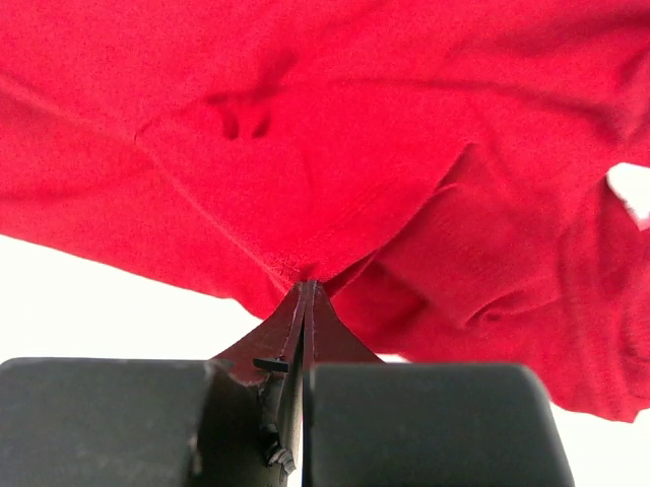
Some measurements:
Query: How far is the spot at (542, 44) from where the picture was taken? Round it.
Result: 0.16 metres, roughly.
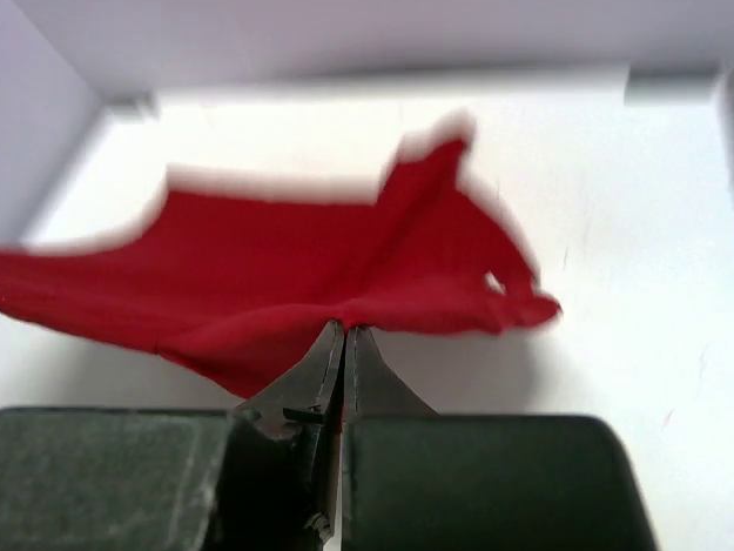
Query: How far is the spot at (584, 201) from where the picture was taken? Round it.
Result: 0.57 metres, roughly.
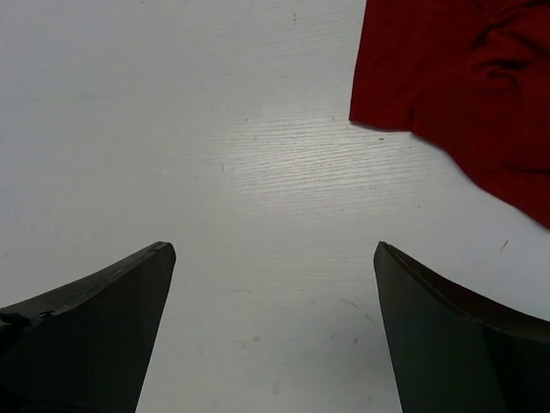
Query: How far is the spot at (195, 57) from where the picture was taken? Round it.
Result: 0.42 metres, roughly.
